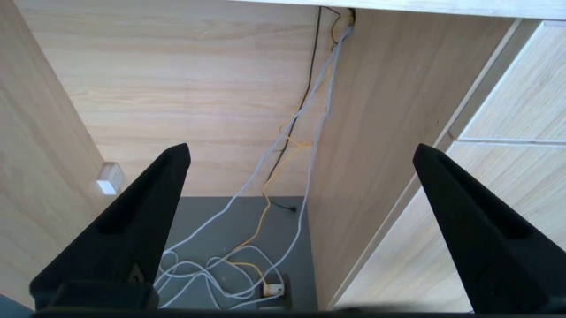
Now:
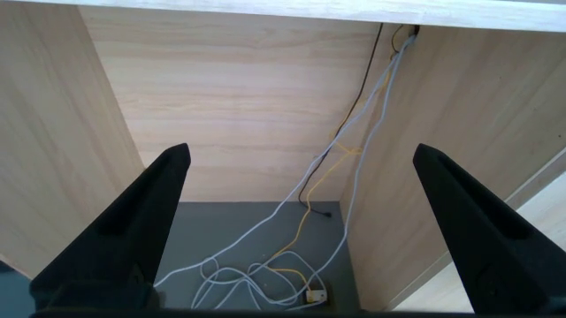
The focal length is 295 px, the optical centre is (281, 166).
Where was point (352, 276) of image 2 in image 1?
[311, 271]
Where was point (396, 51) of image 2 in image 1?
[335, 42]
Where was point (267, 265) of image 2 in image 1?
[227, 259]
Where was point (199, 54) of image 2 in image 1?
[142, 46]
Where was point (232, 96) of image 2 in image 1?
[181, 89]
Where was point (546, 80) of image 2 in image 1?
[431, 66]
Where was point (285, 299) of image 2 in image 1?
[241, 292]
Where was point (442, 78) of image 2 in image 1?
[368, 68]
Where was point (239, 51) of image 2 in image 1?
[181, 44]
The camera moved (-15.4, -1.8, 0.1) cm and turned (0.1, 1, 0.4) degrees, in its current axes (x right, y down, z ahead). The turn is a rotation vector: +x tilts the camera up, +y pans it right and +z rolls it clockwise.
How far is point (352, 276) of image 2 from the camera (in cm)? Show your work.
Same point in image 1: (311, 271)
Lens distortion: small
With the camera's turn undone = (311, 271) rotated by (-0.1, -1, -0.4) degrees = (307, 271)
Shift in x = 307 − 352 = -45 px
Pixels from centre = 307 − 281 = 26 px
Depth = (focal length × move right − pixels from centre × move ahead) / shift = (295 × (-15.4) − 26 × 0.1) / (-45) = (-4543 − 2.6) / (-45) = -4545.6 / (-45) = 101.0 cm
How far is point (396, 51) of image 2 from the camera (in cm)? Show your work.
Same point in image 1: (335, 42)
Lens distortion: small
With the camera's turn undone = (335, 42) rotated by (-0.1, -1, -0.4) degrees = (329, 43)
Shift in x = 329 − 396 = -67 px
Pixels from centre = 329 − 281 = 48 px
Depth = (focal length × move right − pixels from centre × move ahead) / shift = (295 × (-15.4) − 48 × 0.1) / (-67) = (-4543 − 4.8) / (-67) = -4547.8 / (-67) = 67.9 cm
